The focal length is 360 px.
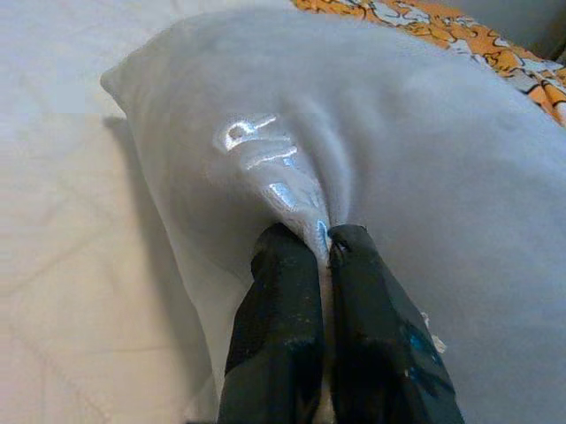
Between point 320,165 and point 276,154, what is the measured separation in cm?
1.4

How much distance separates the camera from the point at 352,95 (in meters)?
0.136

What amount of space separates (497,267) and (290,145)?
6.6 cm

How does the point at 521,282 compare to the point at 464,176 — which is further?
the point at 464,176

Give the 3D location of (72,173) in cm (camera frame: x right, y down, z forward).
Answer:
(-17.1, -3.2, 28.8)

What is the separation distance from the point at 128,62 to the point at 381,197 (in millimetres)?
237

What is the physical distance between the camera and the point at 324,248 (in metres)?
0.079

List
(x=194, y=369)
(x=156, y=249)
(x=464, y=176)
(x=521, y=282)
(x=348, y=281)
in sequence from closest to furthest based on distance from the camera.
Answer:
(x=348, y=281) → (x=521, y=282) → (x=464, y=176) → (x=194, y=369) → (x=156, y=249)

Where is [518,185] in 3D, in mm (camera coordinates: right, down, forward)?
(69, -9, 106)

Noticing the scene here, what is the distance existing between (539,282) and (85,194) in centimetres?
28.9

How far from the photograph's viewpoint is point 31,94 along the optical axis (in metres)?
0.339

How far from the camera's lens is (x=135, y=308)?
8.96 inches

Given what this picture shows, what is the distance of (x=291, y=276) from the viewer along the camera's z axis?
6.9cm

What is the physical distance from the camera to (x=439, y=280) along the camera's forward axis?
9.3 cm

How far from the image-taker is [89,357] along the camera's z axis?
0.660ft

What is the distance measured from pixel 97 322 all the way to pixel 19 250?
0.074 meters

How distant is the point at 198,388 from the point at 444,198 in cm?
17.4

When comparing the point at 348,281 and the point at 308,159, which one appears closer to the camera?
the point at 348,281

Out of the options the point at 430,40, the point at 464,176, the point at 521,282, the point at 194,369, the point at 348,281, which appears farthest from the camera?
the point at 430,40

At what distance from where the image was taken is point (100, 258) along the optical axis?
244 mm

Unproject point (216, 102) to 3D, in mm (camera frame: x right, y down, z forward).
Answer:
(-26, -42, 135)

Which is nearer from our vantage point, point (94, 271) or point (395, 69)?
point (395, 69)

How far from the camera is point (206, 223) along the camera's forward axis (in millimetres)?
117
